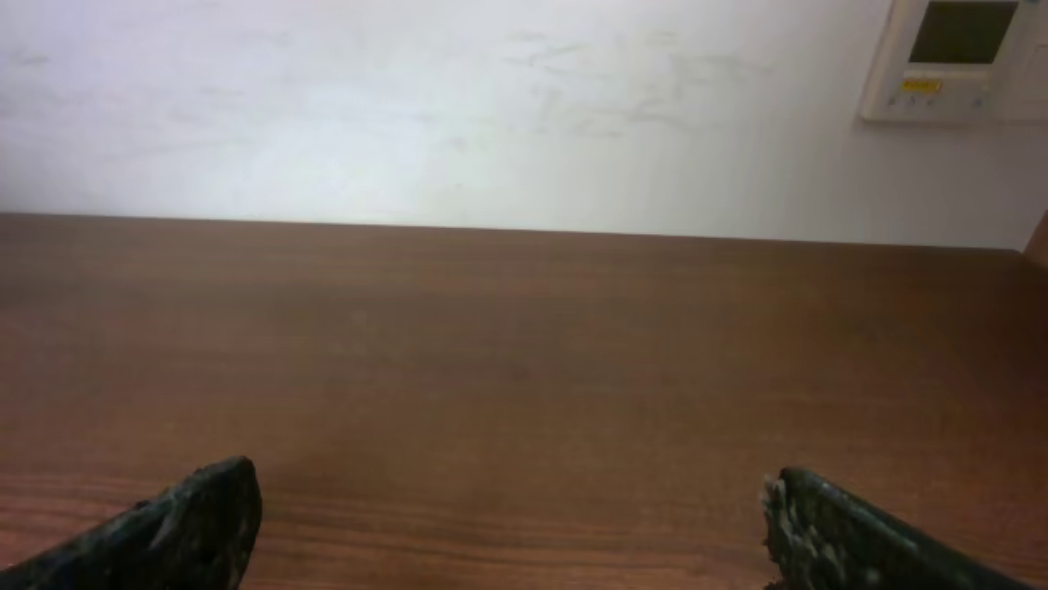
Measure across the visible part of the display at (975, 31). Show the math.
Physical size ≈ 8.1 cm
Edges: (919, 31), (1006, 31)
Size in the image = 1006 − 919 = 87 px
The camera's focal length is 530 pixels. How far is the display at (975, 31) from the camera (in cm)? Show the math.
Distance from the camera = focal length × physical size ÷ size in the image = 530 × 8.1 ÷ 87 = 49.3 cm
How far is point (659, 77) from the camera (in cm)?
54.5
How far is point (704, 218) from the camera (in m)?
0.618
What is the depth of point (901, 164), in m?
0.579
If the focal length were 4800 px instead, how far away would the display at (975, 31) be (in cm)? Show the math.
Distance from the camera = focal length × physical size ÷ size in the image = 4800 × 8.1 ÷ 87 = 446.9 cm
